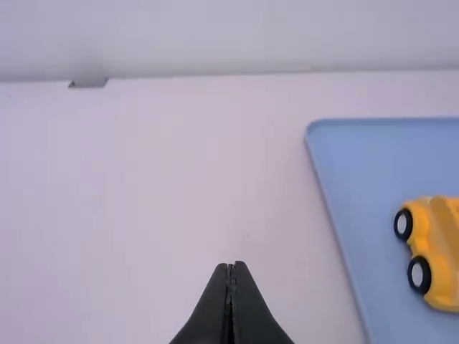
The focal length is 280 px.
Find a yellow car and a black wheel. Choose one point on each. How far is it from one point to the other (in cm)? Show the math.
Yellow car: pixel (426, 222), depth: about 23.2 cm
Black wheel: pixel (419, 274), depth: about 21.8 cm
Offset in the image plane: about 4.1 cm
Depth offset = 23.2 - 21.8 = 1.4 cm
Distance = sqrt(offset in the image plane^2 + depth offset^2) = sqrt(4.1^2 + 1.4^2) = 4.3 cm
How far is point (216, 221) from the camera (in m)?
0.27
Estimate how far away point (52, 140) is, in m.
0.36
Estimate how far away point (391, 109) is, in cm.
41.3
